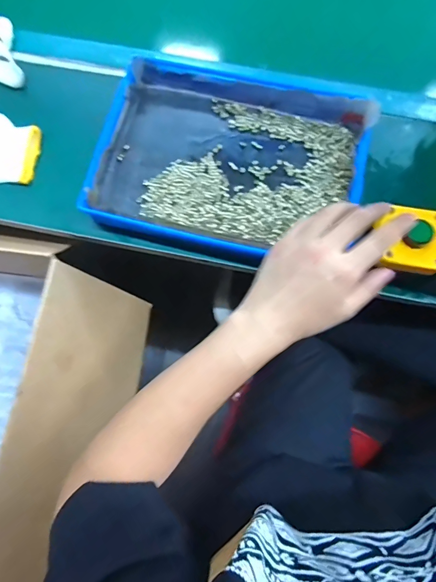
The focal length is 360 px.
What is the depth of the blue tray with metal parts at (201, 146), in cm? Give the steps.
Endpoints: (99, 134), (363, 190)
Real size ~ 34.5 cm
Apparent size = sqrt((363 - 99)**2 + (190 - 134)**2) = 270 px
Depth = focal length * real size / apparent size = 360 * 34.5 / 270 = 46.0 cm
